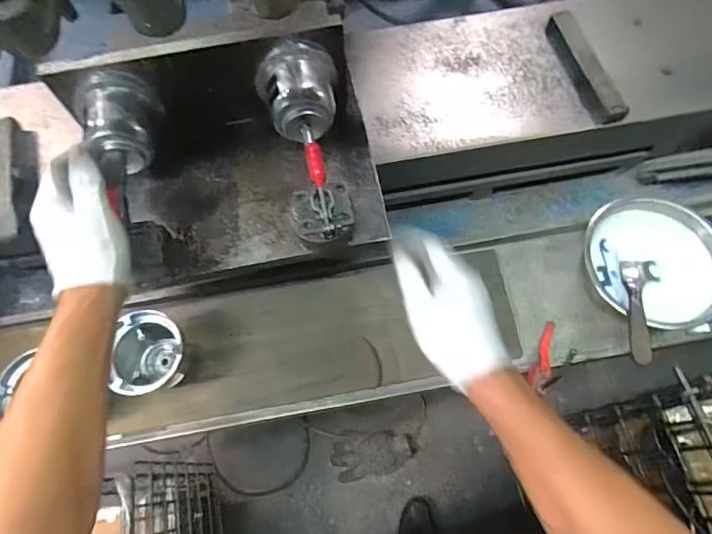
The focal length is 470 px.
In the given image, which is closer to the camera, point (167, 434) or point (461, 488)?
point (167, 434)

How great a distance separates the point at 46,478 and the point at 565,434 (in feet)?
1.208

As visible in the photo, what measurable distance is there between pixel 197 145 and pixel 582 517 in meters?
0.535

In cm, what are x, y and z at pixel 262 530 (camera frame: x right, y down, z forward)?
(-23.7, 66.8, 118.5)

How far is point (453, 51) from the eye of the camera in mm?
690

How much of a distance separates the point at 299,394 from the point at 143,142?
0.347m

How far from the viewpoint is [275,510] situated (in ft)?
3.976

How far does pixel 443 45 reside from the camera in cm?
69.5

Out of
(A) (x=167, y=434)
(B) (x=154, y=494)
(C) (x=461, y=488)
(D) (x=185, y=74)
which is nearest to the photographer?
(D) (x=185, y=74)

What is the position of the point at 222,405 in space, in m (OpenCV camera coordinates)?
(-0.167, 0.174, 0.589)

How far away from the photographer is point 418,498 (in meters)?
1.193

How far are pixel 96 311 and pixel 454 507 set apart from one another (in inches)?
45.27

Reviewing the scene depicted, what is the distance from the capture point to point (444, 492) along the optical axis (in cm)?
124.1

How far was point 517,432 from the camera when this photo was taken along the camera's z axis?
0.368m

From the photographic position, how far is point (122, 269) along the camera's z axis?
38.2 centimetres

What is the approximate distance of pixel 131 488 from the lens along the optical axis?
2.632ft

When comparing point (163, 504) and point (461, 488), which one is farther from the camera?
point (461, 488)

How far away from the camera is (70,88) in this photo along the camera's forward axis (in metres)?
0.490

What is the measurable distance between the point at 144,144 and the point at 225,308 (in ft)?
0.738

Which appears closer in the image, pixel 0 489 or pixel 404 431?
pixel 0 489

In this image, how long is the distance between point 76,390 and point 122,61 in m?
0.340

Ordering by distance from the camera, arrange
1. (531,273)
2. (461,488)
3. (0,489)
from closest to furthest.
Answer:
(0,489)
(531,273)
(461,488)

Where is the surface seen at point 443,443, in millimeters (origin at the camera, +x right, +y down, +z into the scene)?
(238, 480, 1272)
